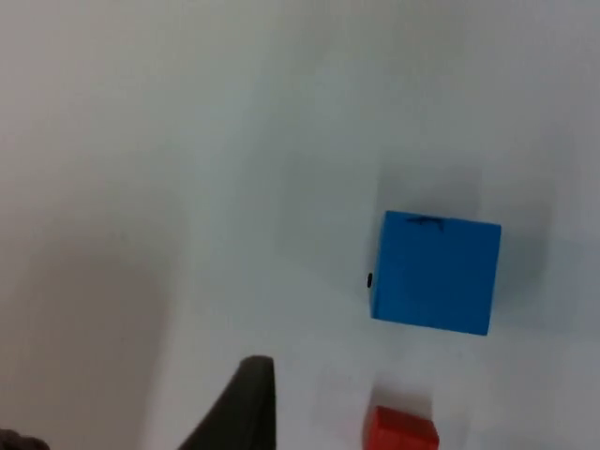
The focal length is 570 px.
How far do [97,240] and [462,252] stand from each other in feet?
0.646

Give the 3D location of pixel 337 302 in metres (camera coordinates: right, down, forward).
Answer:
(0.021, 0.033, 0.303)

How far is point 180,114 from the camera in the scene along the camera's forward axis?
31.8 cm

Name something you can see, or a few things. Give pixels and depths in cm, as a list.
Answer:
- blue cube [436,272]: 25.0 cm
- small red block [403,434]: 27.0 cm

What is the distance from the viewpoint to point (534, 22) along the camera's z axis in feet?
0.977

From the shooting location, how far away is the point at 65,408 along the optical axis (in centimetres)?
32.0

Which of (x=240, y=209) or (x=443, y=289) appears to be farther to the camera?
(x=240, y=209)

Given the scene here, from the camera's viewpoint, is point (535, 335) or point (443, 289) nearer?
point (443, 289)

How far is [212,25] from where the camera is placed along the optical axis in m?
0.318

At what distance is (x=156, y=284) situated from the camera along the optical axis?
0.316m

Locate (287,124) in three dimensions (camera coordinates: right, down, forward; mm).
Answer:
(-6, -64, 310)

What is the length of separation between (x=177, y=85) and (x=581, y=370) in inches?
10.20

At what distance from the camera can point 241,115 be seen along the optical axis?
0.314 meters

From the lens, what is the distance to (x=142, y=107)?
1.051 ft

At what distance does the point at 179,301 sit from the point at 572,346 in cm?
20.5

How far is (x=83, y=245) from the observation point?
1.055ft
